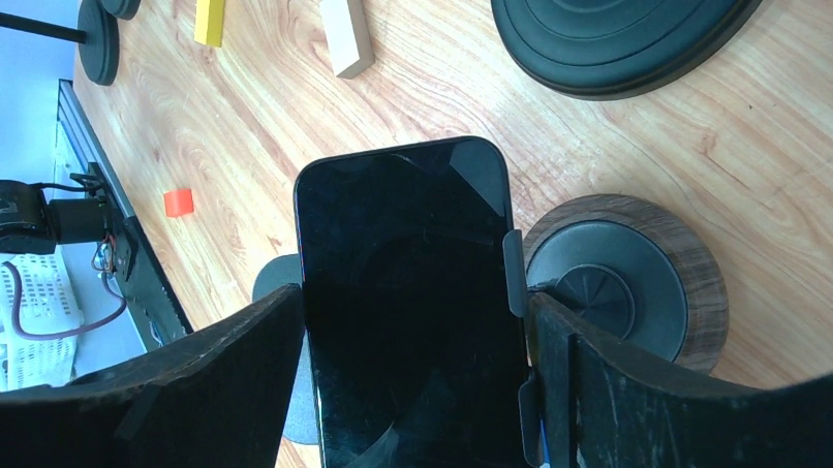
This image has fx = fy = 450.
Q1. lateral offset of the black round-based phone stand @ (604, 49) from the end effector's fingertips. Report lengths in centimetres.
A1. right by 7.2

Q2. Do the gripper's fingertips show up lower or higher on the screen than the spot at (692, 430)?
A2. higher

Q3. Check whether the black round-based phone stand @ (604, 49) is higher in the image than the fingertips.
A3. yes

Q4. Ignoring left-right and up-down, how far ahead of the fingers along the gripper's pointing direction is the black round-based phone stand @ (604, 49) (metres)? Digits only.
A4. 0.088

